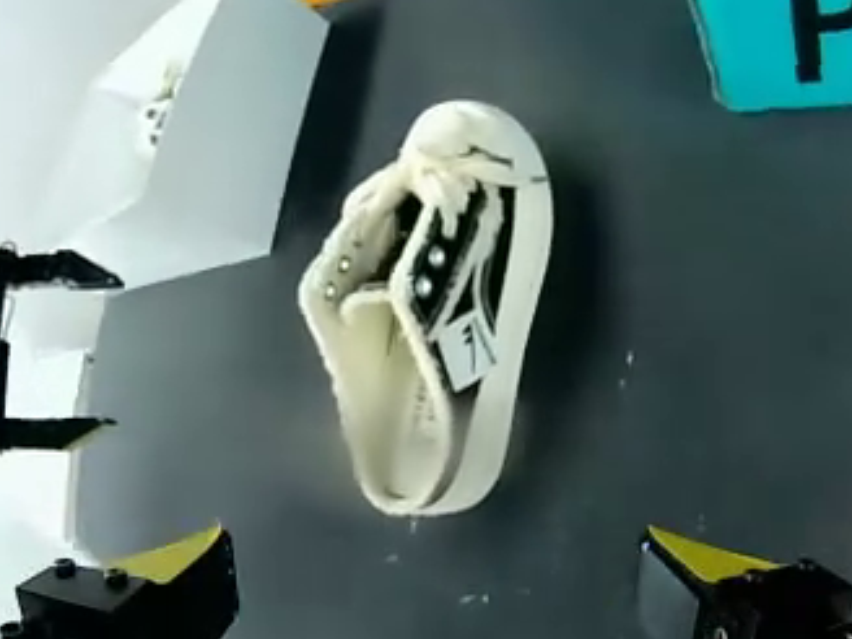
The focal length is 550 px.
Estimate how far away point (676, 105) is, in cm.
29.8
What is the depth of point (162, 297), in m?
0.58
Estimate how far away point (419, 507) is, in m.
0.28
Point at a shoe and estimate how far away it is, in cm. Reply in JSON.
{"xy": [422, 284], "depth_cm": 26.1}
